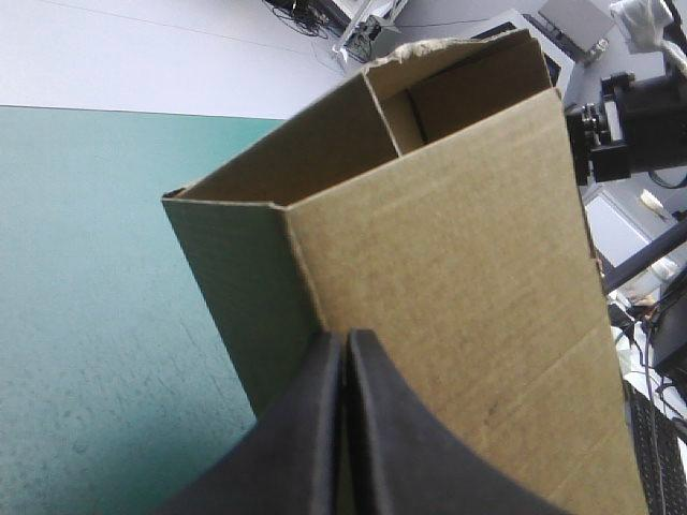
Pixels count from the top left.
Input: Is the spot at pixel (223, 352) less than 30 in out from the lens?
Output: yes
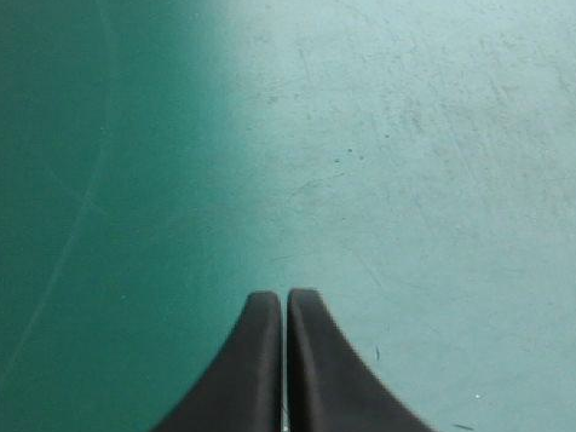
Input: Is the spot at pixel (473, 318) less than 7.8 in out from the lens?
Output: no
